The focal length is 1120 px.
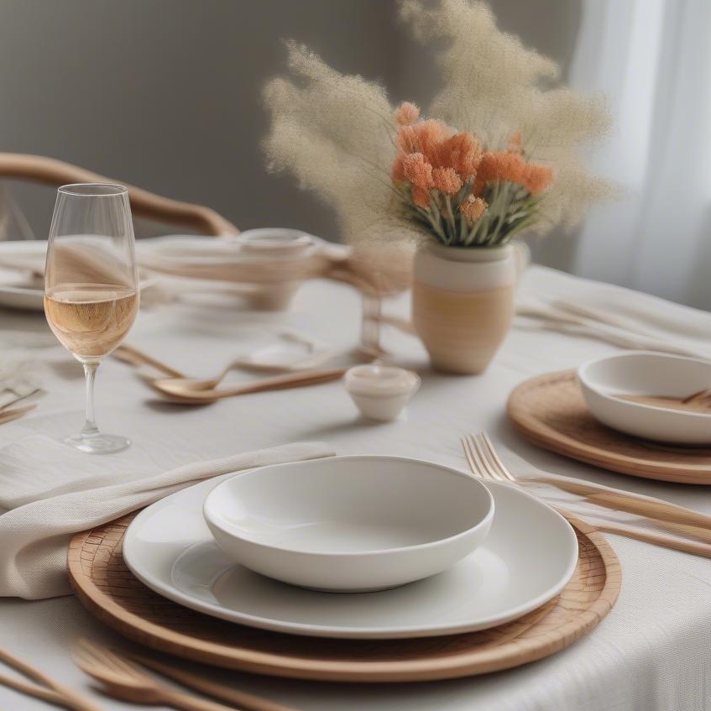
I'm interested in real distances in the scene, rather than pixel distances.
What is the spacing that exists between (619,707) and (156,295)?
0.97 metres

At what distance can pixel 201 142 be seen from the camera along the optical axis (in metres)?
3.58

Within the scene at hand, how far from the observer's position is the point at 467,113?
117 cm

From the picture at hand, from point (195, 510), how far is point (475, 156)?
51cm

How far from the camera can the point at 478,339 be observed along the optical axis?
1.23 metres

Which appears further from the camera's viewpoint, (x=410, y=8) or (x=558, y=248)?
(x=558, y=248)

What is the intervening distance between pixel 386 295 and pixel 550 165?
0.34m

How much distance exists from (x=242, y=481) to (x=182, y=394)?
0.36 meters

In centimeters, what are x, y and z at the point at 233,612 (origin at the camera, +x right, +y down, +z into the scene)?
(-7, 14, 61)

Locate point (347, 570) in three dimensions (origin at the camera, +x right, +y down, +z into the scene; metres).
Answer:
(0.00, 0.12, 0.63)

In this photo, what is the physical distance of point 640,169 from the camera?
10.3 ft

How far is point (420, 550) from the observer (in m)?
0.63

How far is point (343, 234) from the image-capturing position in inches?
50.6

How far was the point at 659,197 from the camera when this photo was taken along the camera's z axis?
307 centimetres

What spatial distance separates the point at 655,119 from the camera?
121 inches

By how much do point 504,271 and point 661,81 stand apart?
6.65ft

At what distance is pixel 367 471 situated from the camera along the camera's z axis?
79 centimetres

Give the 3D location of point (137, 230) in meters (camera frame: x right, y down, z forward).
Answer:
(-0.67, -0.38, 3.42)

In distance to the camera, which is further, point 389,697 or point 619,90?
point 619,90

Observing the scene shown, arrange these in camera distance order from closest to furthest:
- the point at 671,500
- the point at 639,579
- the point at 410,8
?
the point at 639,579 → the point at 671,500 → the point at 410,8

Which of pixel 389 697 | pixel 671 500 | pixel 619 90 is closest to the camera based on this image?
pixel 389 697

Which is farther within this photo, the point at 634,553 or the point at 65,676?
the point at 634,553

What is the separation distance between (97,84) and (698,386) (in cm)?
261
